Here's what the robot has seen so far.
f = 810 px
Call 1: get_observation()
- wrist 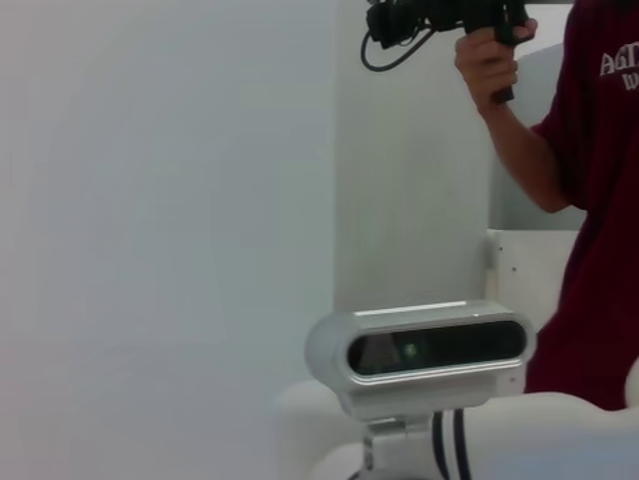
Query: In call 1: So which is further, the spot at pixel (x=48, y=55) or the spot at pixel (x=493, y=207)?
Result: The farther one is the spot at pixel (x=493, y=207).
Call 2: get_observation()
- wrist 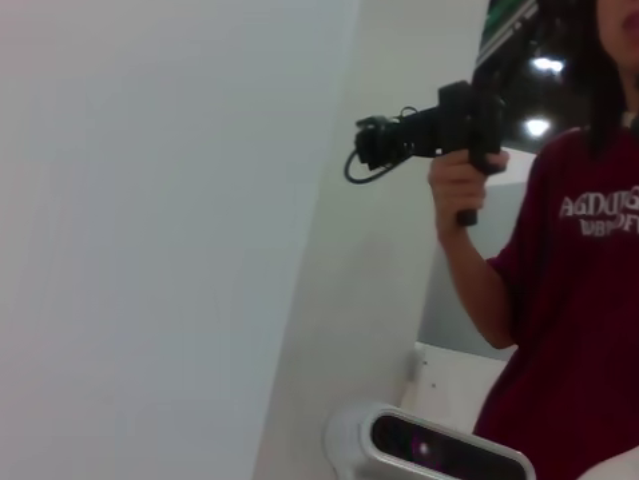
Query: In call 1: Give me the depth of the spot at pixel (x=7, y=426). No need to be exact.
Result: It's 76 cm away.
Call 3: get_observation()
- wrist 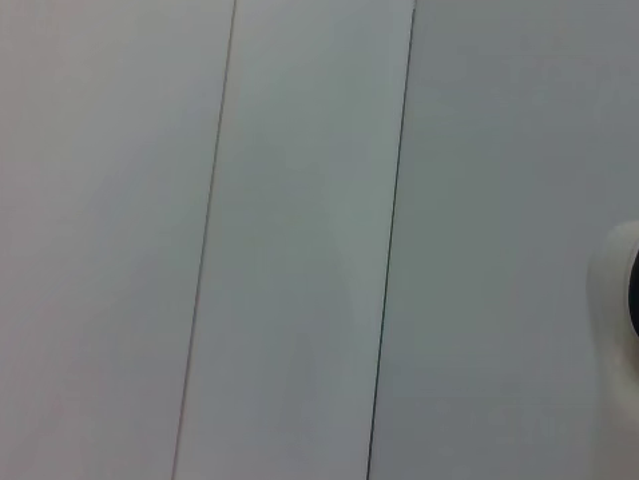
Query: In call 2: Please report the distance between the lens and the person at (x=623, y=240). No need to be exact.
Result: It's 104 cm away.
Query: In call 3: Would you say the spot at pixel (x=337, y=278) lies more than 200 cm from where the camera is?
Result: Nope
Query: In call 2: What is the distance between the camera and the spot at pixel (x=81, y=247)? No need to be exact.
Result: Around 76 cm.
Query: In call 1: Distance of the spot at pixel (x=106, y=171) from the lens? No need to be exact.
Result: About 77 cm from the camera.
